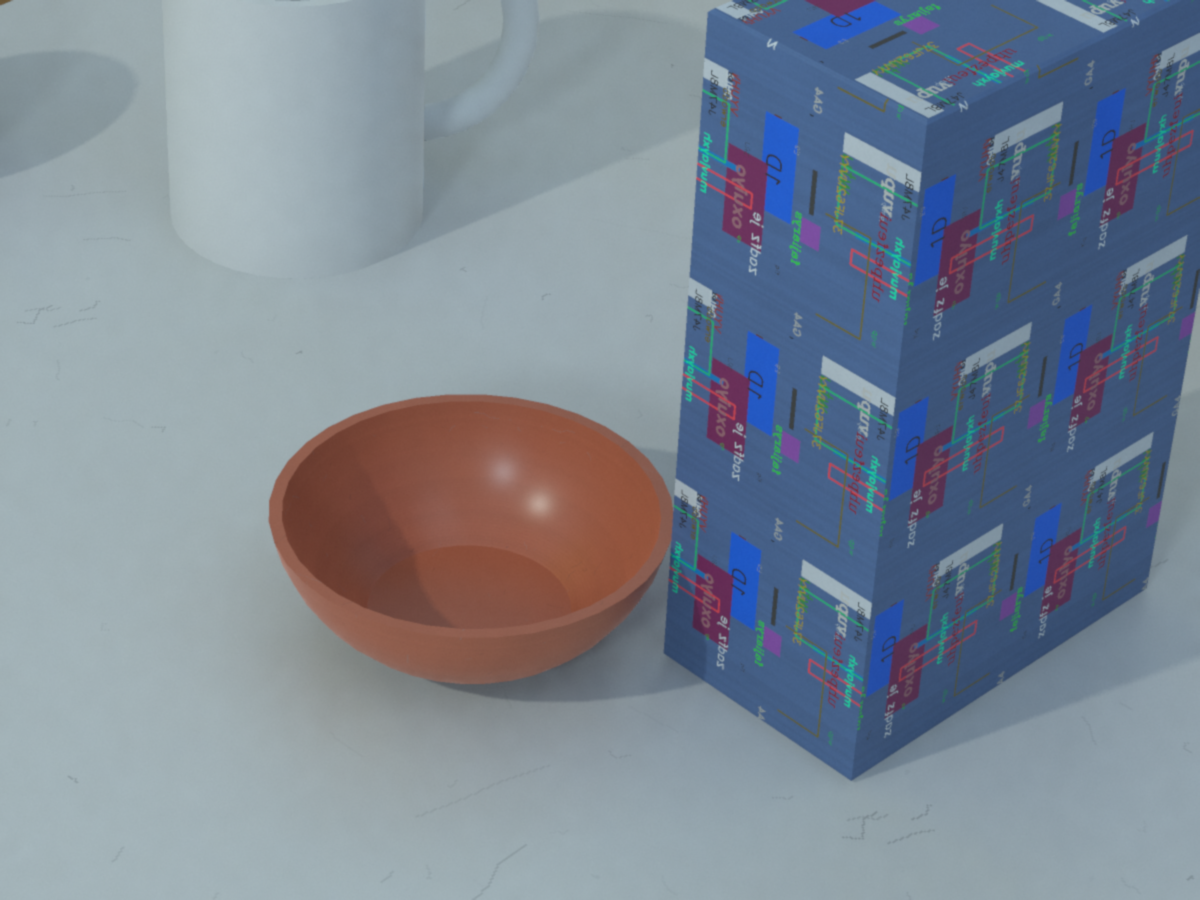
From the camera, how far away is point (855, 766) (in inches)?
28.42

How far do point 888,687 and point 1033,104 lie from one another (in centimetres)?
13.8

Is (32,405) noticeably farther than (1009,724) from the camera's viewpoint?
Yes

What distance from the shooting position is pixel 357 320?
0.864 metres

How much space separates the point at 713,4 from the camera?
1014mm

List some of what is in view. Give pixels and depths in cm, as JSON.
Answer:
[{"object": "bowl", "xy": [470, 534], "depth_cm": 78.2}]

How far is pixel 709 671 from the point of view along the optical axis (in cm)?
74.6

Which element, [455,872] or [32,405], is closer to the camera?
[455,872]

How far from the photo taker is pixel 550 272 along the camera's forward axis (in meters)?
0.887

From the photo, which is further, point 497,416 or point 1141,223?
point 497,416

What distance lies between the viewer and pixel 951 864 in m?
0.705

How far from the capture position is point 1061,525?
2.425 ft

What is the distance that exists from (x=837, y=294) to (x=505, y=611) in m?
0.138

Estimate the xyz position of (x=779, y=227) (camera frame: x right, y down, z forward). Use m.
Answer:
(0.036, -0.045, 0.669)

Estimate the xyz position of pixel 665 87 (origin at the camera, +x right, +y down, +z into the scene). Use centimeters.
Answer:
(1.9, -10.7, 97.1)

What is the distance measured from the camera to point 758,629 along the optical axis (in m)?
0.727

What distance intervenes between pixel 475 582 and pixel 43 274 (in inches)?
6.96

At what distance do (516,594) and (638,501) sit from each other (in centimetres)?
3.6
